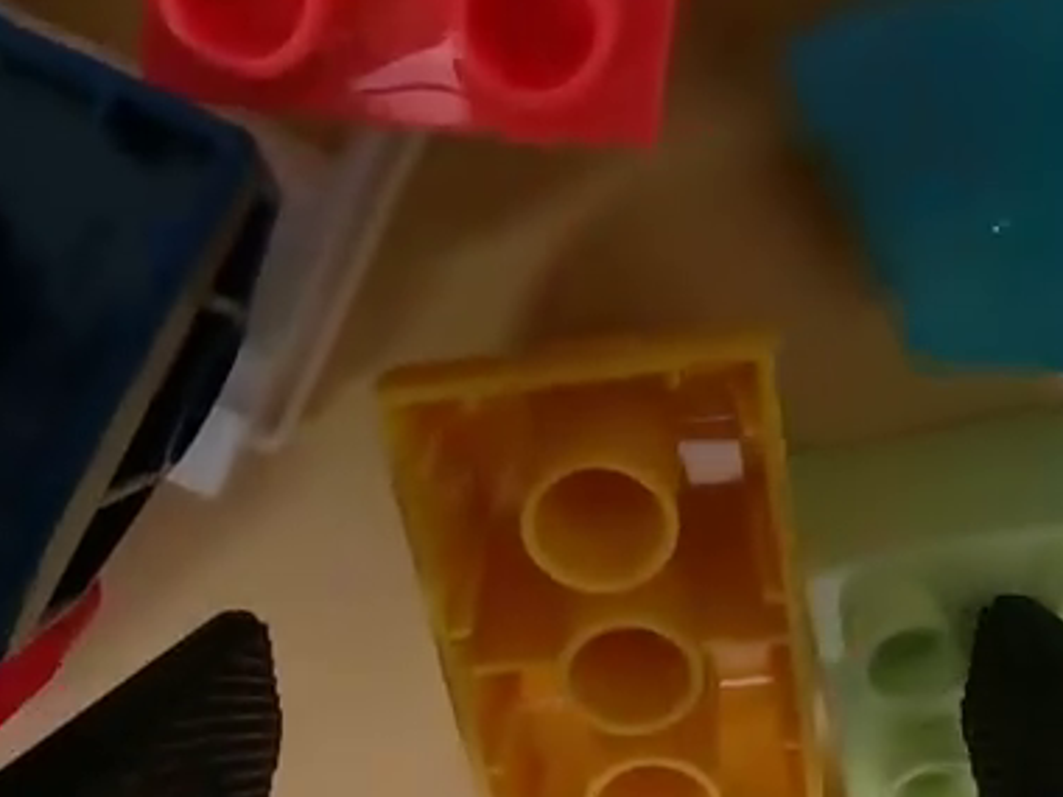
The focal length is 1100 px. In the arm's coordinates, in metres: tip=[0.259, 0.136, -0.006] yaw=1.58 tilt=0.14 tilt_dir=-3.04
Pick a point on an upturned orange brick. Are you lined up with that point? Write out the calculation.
Upturned orange brick: at (630, 678)
Going straight down, the gripper lands at: (625, 666)
Offset right in the image ≈ 0.001 m
Offset up in the image ≈ 0.004 m
Image right, in the arm's axes = (cos(yaw), sin(yaw)) = (cos(1.58), sin(1.58)) = (-0.009, 1.000)
Image up, in the arm's axes = (-sin(yaw), cos(yaw)) = (-1.000, -0.009)
Move = offset right × image right + offset up × image up = 0.001 × (-0.009, 1.000) + 0.004 × (-1.000, -0.009) = (-0.004, 0.001) m
New position = tip + move = (0.259, 0.136) + (-0.004, 0.001) = (0.255, 0.137) m
Length of the move = √((-0.004)² + 0.001²) = 0.004 m
Lined up (within 0.02 m)? 0.004 < 0.02, so yes
